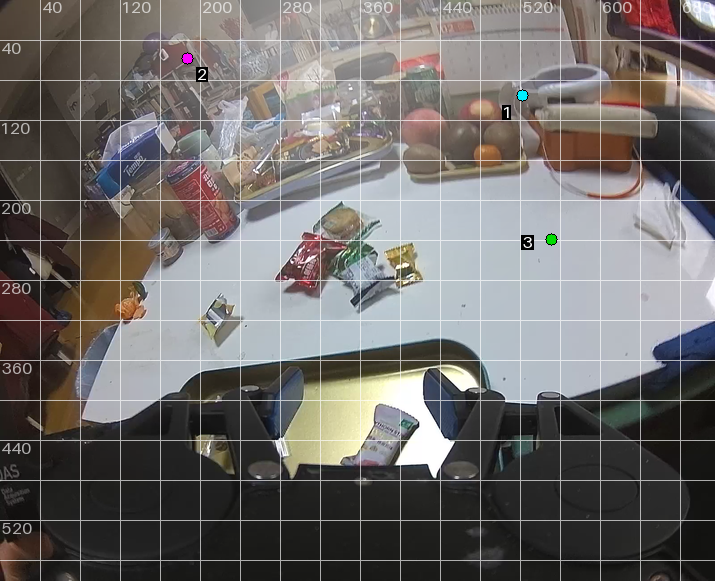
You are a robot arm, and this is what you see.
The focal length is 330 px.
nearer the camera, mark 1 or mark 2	mark 1
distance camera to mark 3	32.9 centimeters
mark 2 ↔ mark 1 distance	290.1 centimeters
